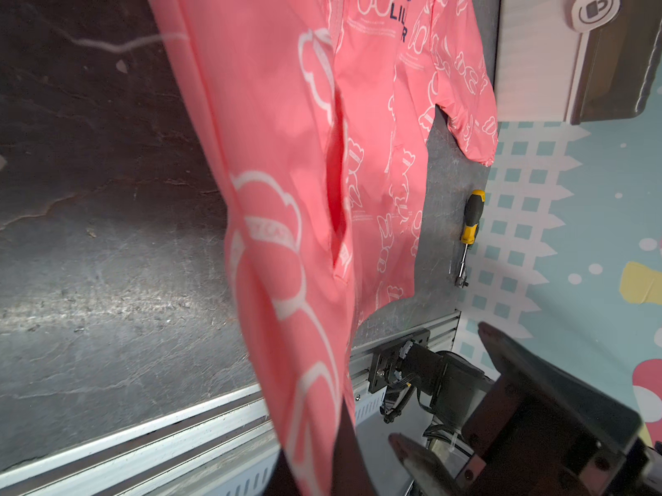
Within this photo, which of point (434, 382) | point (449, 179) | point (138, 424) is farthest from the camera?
point (449, 179)

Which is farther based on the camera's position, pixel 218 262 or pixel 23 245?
pixel 218 262

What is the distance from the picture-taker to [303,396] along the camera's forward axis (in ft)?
0.240

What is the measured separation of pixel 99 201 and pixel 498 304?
778 mm

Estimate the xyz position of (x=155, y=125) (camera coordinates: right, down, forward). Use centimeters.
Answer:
(-10.6, -6.9, 16.0)

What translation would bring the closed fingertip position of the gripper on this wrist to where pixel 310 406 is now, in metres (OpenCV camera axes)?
(0.000, -0.007, -0.018)

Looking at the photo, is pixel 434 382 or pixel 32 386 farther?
pixel 434 382

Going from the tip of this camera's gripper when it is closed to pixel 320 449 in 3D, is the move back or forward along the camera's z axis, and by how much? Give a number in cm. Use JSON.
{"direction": "back", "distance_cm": 2.9}

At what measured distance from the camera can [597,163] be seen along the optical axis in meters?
0.612

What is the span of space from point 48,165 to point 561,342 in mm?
822

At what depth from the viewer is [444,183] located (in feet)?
1.611

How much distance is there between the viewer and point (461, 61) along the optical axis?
0.439 meters

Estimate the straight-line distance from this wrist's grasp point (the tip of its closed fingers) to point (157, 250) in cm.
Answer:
14.3

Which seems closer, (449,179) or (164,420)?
(164,420)

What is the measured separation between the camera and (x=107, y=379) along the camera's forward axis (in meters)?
0.171

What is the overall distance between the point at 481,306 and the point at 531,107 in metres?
0.425

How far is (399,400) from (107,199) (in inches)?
21.50

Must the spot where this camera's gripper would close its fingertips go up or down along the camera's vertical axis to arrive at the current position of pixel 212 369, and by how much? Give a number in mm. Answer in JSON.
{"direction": "down", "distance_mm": 46}

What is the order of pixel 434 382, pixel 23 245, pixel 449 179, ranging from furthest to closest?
pixel 449 179, pixel 434 382, pixel 23 245

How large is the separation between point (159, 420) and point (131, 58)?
22.9 centimetres

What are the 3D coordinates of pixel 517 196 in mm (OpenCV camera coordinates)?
(447, -117, 695)

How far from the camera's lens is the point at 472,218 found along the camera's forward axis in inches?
23.37

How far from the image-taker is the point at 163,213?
0.571ft

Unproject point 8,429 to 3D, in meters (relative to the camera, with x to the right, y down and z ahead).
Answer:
(-0.174, 0.091, 0.141)

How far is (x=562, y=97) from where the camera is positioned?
510 mm

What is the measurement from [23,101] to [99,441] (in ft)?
0.633

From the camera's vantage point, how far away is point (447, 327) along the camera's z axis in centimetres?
68.7
